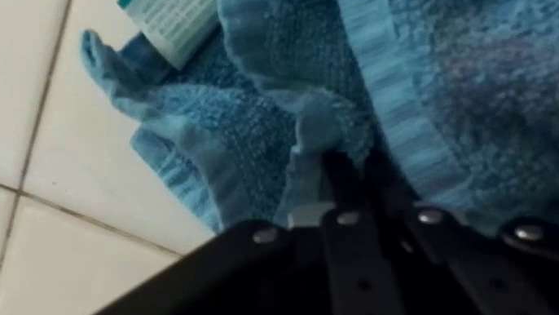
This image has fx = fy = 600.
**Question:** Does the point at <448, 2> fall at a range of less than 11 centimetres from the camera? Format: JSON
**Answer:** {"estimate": false}

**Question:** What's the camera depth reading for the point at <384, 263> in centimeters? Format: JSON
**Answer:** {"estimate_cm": 10.7}

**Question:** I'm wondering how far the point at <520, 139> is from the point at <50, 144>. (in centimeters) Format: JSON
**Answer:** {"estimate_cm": 14.7}

